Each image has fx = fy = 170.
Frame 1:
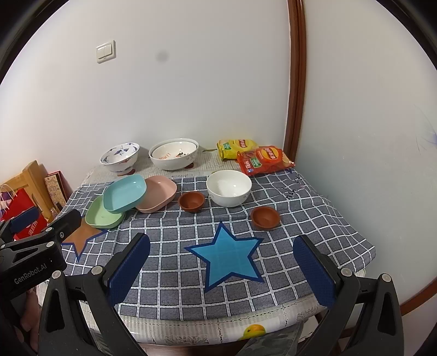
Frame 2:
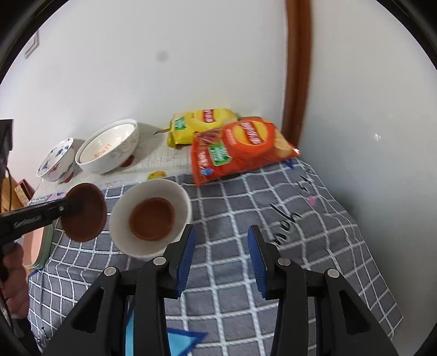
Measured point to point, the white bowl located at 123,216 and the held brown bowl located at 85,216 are 6.8 cm apart.
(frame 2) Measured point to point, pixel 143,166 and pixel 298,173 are 33.7 cm apart.
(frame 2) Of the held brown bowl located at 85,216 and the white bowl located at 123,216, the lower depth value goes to the held brown bowl.
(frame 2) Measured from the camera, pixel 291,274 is 6.6 cm away.
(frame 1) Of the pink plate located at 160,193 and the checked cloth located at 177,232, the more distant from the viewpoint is the pink plate.
